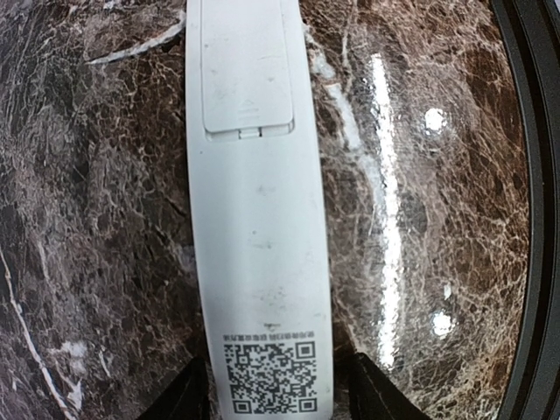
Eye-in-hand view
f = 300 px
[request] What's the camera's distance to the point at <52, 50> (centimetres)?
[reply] 10.3
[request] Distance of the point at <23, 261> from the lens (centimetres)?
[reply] 10.5
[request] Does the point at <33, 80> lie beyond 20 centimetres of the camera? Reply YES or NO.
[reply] NO
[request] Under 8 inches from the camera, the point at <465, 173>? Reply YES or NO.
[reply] YES
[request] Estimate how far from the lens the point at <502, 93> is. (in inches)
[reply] 3.6
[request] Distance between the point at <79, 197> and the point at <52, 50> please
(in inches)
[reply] 3.1
